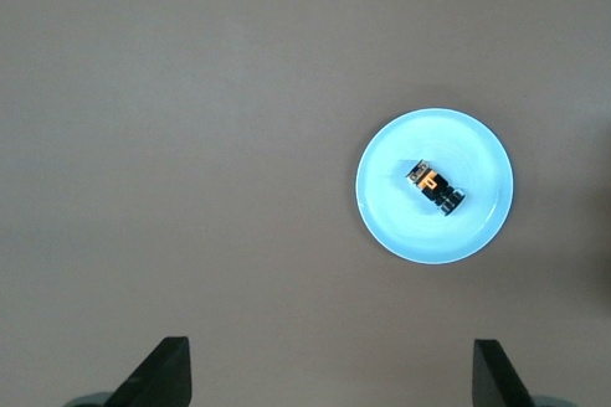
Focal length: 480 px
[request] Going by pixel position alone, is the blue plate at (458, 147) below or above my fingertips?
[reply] Above.
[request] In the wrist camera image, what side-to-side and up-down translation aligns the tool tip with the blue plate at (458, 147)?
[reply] Right by 5.0 in / up by 2.8 in.
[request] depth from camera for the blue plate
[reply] 22.7 in.
